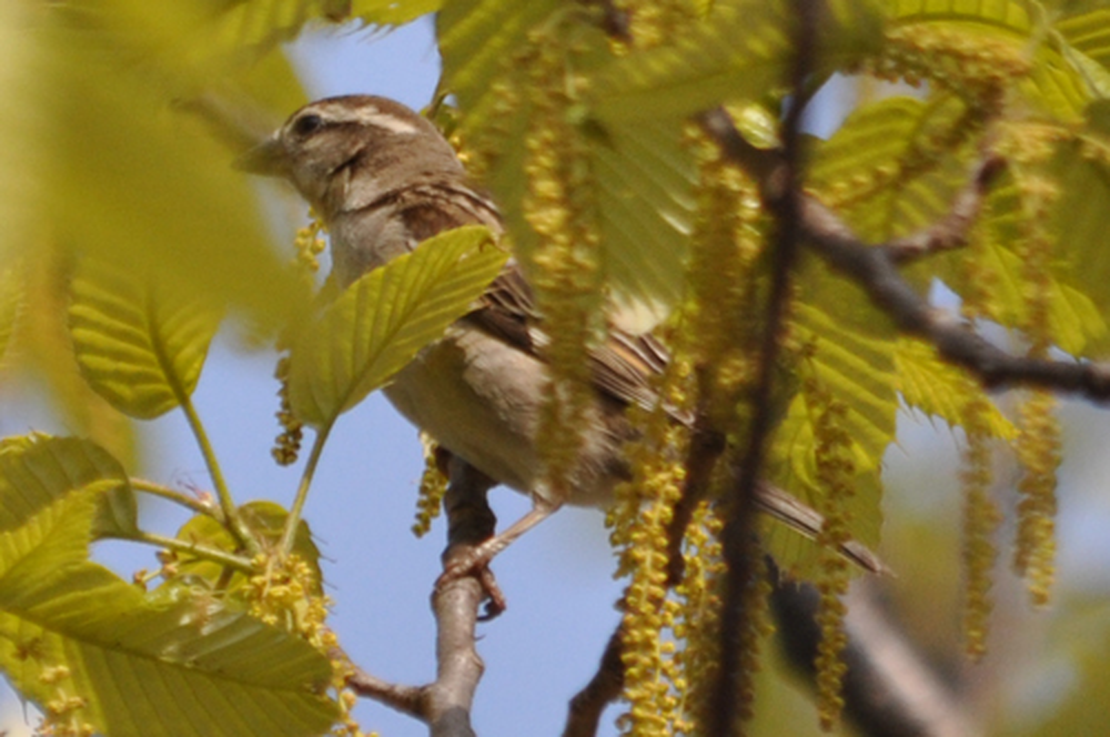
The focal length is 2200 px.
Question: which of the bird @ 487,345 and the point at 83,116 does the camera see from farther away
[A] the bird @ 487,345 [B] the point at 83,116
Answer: A

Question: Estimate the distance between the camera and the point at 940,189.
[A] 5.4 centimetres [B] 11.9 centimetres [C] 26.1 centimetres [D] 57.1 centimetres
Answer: C

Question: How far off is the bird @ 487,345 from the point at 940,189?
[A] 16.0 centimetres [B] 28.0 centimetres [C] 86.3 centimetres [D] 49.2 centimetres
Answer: A

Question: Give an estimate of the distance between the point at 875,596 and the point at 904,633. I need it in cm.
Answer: 1.2 centimetres.

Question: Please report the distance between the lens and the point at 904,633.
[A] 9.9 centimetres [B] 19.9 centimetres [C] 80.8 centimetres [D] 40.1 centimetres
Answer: D

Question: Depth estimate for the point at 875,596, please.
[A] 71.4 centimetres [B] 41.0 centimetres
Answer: B

